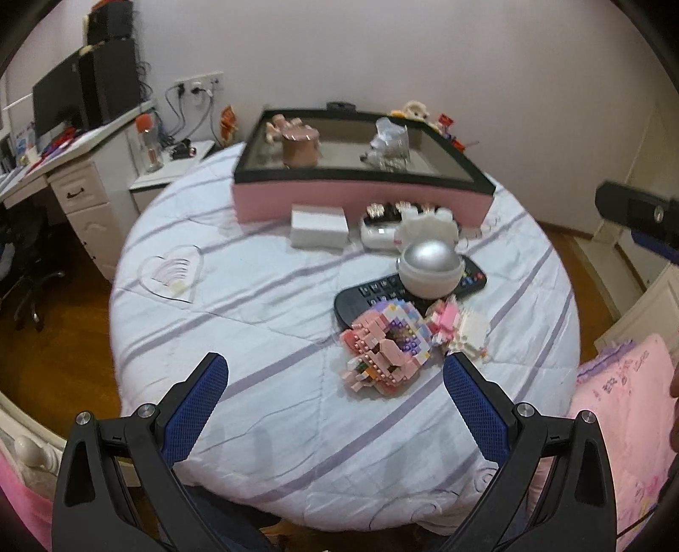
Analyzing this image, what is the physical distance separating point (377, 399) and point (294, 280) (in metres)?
0.109

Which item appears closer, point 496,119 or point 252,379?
point 252,379

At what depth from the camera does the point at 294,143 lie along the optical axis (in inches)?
10.92

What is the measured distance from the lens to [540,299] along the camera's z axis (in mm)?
213

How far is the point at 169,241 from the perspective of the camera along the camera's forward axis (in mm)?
219

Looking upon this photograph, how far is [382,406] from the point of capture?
146mm

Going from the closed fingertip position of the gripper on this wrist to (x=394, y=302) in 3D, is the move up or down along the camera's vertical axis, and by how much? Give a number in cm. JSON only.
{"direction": "up", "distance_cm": 2.1}

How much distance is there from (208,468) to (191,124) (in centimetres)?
134.6

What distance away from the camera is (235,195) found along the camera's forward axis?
0.223 meters

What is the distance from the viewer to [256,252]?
0.725 feet

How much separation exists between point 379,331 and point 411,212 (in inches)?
3.83

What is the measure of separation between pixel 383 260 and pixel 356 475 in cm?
17.3

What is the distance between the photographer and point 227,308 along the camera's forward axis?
0.593ft

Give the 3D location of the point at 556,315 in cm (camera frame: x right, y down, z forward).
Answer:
(23.7, 3.8, 20.0)

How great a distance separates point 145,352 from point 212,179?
0.234m

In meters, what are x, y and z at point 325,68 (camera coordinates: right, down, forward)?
(-0.032, -0.917, 0.865)

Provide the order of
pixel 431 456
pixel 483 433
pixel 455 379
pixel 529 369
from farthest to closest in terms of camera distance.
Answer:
pixel 529 369
pixel 431 456
pixel 455 379
pixel 483 433

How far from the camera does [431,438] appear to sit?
131 millimetres

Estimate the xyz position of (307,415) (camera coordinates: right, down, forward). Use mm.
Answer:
(-15, 81, 140)

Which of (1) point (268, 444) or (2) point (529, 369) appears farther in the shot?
(2) point (529, 369)

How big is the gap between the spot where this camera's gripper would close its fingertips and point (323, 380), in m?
0.038

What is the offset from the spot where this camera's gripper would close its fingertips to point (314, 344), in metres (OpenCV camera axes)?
(-0.012, 0.009, 0.040)

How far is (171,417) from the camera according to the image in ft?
0.200

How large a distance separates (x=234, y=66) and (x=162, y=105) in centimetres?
39.7

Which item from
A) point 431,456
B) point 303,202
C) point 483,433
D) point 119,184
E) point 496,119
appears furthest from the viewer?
point 496,119

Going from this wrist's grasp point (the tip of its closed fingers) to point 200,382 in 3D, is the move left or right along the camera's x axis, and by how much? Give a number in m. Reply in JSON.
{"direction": "left", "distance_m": 0.048}

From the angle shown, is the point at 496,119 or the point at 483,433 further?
the point at 496,119
